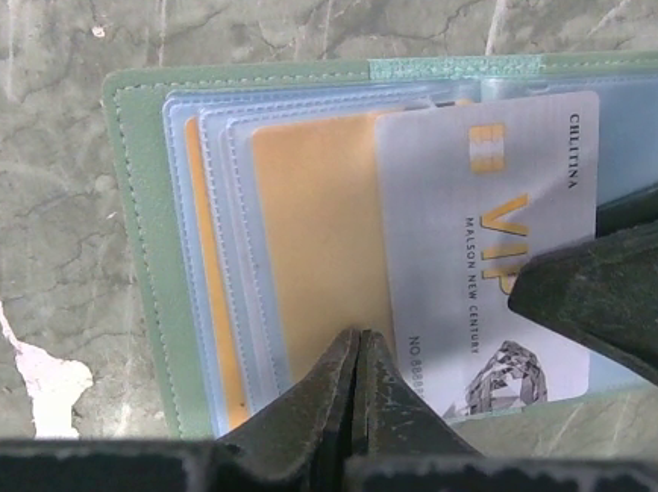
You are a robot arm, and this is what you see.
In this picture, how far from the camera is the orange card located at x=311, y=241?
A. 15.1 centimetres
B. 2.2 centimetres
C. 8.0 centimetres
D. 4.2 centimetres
A. 15.1 centimetres
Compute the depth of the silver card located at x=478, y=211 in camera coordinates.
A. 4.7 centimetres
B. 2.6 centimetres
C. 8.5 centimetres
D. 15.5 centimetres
D. 15.5 centimetres
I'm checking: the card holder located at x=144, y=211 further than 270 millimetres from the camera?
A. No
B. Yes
A. No
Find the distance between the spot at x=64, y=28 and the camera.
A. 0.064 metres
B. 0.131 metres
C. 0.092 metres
B. 0.131 metres
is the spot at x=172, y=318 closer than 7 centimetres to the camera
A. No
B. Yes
A. No
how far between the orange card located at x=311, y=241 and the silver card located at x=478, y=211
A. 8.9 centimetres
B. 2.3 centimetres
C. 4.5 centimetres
C. 4.5 centimetres
